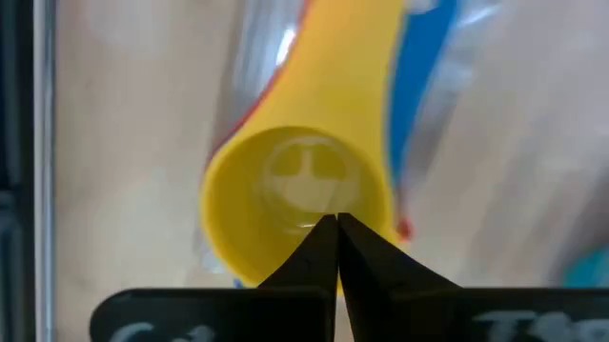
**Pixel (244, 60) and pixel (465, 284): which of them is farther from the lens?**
pixel (465, 284)

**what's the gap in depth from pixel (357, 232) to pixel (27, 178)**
9.6 centimetres

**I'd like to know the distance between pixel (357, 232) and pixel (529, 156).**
14.2 centimetres

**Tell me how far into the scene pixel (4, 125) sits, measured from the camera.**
17.2 centimetres

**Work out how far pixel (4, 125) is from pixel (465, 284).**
29.1 centimetres

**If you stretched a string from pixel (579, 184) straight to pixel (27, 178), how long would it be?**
32.3 centimetres

